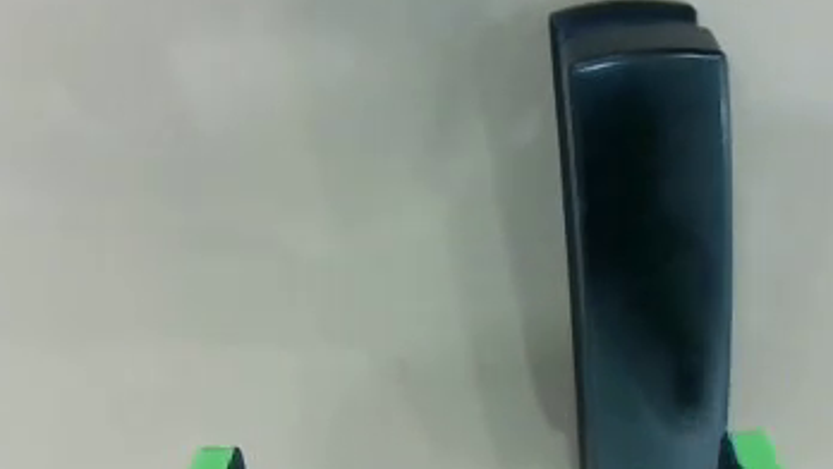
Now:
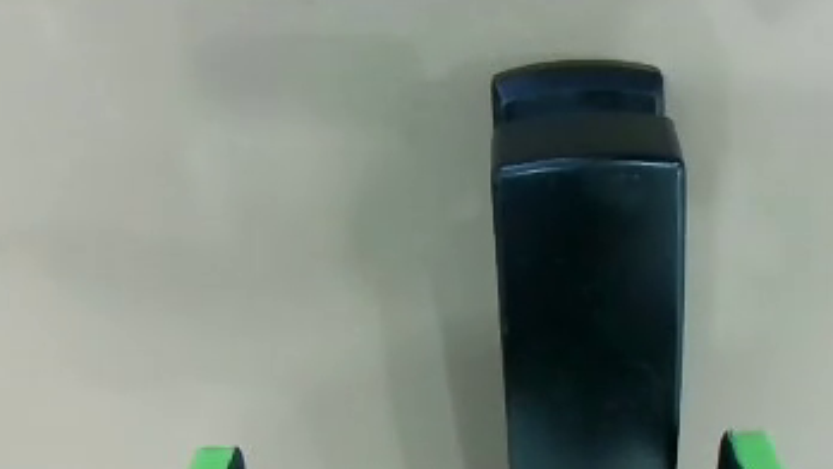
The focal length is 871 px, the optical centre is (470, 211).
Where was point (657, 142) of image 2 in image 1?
[701, 42]
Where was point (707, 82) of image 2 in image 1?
[733, 18]
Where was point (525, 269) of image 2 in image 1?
[596, 151]
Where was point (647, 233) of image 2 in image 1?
[696, 116]
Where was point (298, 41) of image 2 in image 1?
out of view
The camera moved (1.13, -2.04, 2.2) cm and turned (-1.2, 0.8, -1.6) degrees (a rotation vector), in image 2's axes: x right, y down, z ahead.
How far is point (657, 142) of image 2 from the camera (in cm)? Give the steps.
Match in image 1: (701, 42)
Lens distortion: too large to triangulate
Depth by eye ≈ 11.9 cm
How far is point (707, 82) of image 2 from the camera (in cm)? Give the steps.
Match in image 1: (733, 18)
Lens distortion: too large to triangulate
Depth by eye ≈ 16.3 cm
